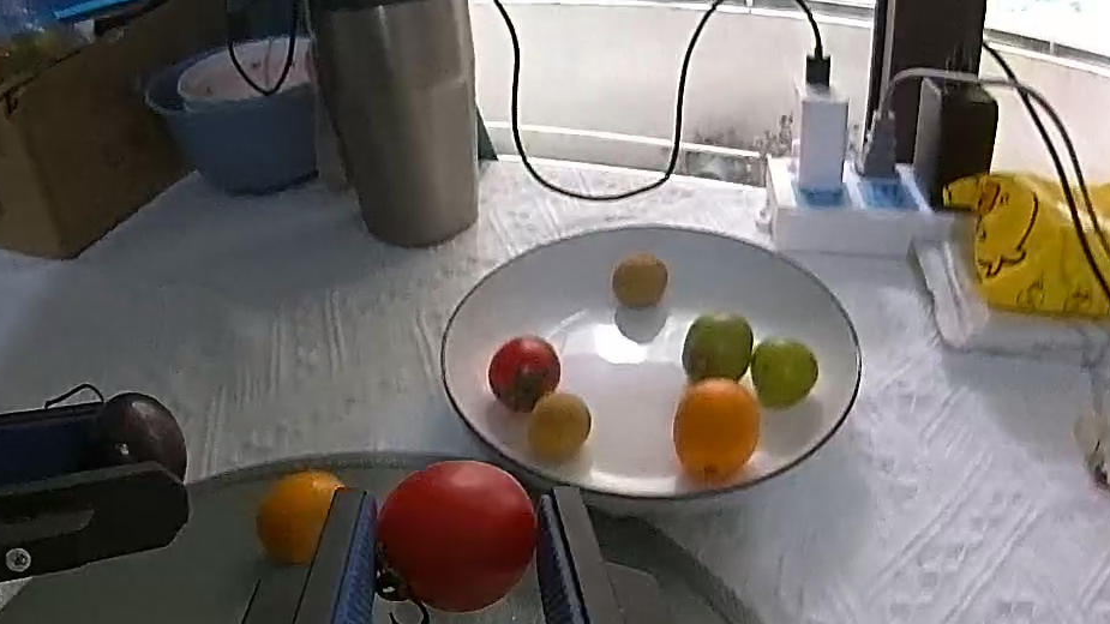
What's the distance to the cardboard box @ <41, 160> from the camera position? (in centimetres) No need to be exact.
From the lens, the cardboard box @ <41, 160> is about 43 cm away.
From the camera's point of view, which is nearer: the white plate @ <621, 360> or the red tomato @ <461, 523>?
The white plate @ <621, 360> and the red tomato @ <461, 523> differ in depth, and the closer of them is the red tomato.
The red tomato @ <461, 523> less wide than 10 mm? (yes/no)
No
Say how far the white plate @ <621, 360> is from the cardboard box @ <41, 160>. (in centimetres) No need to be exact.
Between the white plate @ <621, 360> and the cardboard box @ <41, 160>, the distance is 39 cm.
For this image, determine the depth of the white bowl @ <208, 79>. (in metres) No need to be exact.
The depth of the white bowl @ <208, 79> is 0.50 m.
